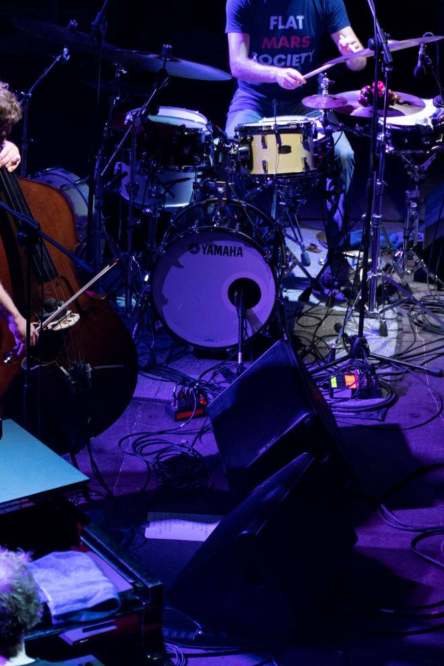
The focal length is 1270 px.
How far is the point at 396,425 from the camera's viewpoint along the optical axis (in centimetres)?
693

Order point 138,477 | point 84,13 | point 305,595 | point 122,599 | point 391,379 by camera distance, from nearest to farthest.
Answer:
1. point 122,599
2. point 305,595
3. point 138,477
4. point 391,379
5. point 84,13

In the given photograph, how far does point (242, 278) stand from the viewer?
23.9ft

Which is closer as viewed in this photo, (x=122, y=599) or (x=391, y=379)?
(x=122, y=599)

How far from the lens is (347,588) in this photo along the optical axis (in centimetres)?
545

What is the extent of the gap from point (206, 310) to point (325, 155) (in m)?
1.19

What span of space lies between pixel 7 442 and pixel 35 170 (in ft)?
22.0

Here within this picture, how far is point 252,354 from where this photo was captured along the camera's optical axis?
301 inches

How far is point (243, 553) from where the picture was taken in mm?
4818

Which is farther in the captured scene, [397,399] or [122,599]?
[397,399]

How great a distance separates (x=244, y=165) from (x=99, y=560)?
4193mm

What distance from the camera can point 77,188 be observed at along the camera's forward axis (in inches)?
312

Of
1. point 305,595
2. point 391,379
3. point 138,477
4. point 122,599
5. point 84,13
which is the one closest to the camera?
point 122,599

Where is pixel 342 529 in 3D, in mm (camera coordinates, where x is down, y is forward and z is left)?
(807, 5212, -495)

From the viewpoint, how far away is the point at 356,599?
5378 mm

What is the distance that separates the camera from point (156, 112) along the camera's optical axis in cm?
787

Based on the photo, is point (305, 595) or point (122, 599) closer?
point (122, 599)

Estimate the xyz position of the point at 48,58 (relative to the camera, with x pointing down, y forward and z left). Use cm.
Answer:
(-283, 1322, 179)

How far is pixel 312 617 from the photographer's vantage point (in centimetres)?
522

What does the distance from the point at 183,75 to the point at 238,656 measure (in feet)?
12.5

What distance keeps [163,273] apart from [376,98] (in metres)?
1.53

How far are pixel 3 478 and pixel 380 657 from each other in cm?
196

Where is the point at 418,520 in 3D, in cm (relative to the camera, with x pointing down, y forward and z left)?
(89, 600, -93)
